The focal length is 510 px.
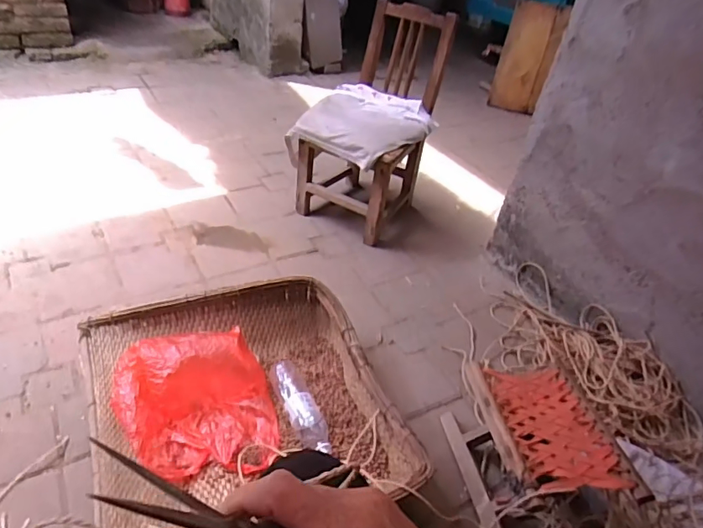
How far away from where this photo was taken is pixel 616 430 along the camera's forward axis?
3.915ft

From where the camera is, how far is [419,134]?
161.8 centimetres

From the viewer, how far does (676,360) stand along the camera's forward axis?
128.4 cm

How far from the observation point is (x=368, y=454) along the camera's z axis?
98.7 centimetres

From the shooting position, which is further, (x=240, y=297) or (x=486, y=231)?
(x=486, y=231)

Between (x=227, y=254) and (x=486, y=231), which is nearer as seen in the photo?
(x=227, y=254)

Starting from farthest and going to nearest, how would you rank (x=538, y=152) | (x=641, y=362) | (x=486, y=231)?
(x=486, y=231) → (x=538, y=152) → (x=641, y=362)

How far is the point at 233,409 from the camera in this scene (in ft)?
3.427

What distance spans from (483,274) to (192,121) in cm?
148.6

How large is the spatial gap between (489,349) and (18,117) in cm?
219.5

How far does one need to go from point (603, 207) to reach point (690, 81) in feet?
1.106

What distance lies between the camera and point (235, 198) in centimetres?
179.2

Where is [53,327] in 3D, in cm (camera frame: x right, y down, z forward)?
(-72.0, 15.4, 118.6)

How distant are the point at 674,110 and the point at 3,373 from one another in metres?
1.539

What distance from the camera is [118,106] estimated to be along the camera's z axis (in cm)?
235.3

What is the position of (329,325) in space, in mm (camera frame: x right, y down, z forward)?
(-55, 149, 1228)

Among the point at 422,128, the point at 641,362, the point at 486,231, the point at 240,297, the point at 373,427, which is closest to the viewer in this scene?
the point at 373,427

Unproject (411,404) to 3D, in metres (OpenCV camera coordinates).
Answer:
(0.136, 0.320, 1.160)

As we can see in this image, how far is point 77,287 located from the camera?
1.311m

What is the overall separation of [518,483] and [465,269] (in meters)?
0.936

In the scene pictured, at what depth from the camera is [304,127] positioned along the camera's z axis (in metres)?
1.582

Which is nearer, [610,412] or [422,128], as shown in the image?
[610,412]

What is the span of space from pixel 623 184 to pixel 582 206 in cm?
12.4
